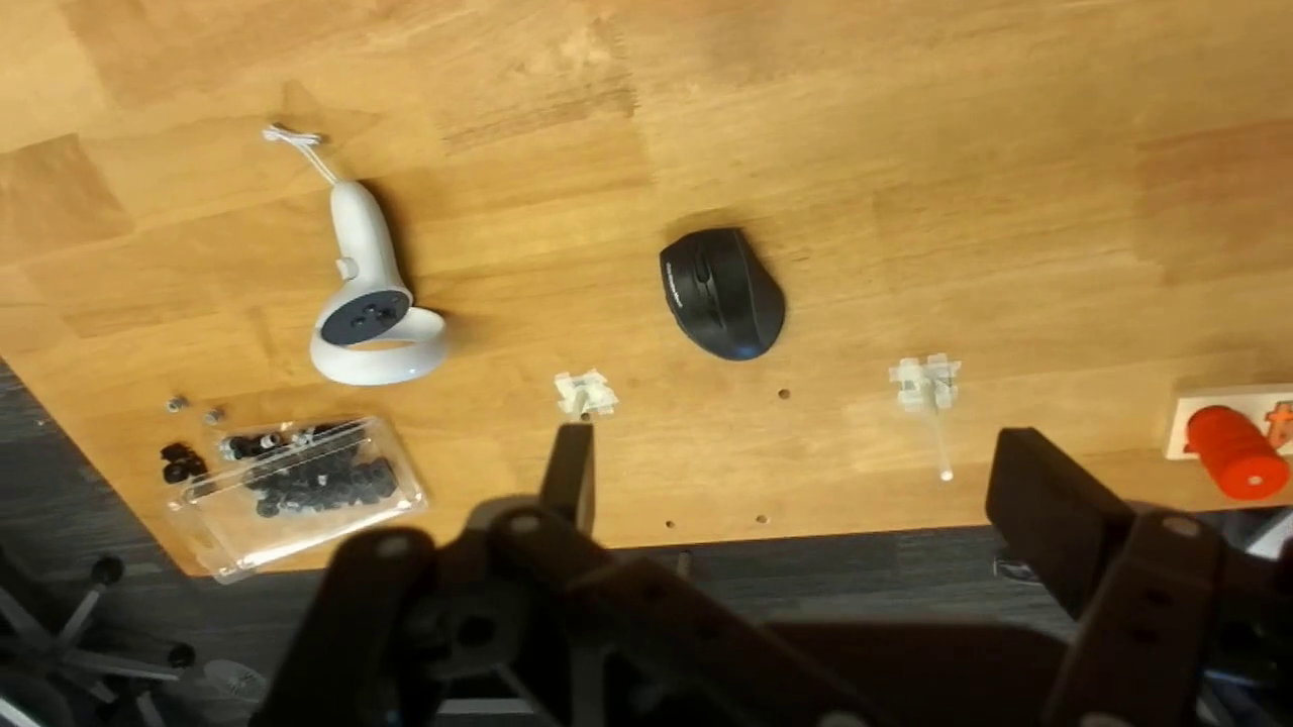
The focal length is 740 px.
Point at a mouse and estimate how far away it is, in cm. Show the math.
Location: (724, 296)
Opposite edges: (683, 237), (761, 354)
Span in the image = √((761 − 683)² + (354 − 237)²) = 141 px
Real span ≈ 9.6 cm
Depth = focal length × real span ÷ span in the image = 740 × 9.6 ÷ 141 = 50.4 cm
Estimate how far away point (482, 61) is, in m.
0.452
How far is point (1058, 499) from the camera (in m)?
0.134
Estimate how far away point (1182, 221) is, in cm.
43.7
